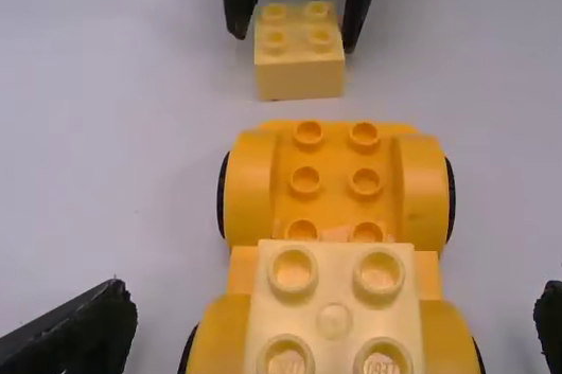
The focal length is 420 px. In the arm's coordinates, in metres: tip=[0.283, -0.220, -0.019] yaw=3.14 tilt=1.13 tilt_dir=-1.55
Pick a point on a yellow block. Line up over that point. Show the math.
Yellow block: at (300, 60)
Going straight down, the gripper lands at: (331, 304)
Error right in the picture ≈ -0.010 m
Error up in the picture ≈ 0.085 m
Picture right, in the arm's axes = (cos(yaw), sin(yaw)) = (cos(3.14), sin(3.14)) = (-1.000, 0.002)
Picture up, in the arm's axes = (-sin(yaw), cos(yaw)) = (-0.002, -1.000)
Move = error right × picture right + error up × picture up = -0.010 × (-1.000, 0.002) + 0.085 × (-0.002, -1.000) = (0.010, -0.085) m
New position = tip + move = (0.283, -0.220) + (0.010, -0.085) = (0.293, -0.305) m
Distance to move = √(0.010² + (-0.085)²) = 0.086 m
Already lined up (within 0.02 m)? 0.086 ≥ 0.02, so no
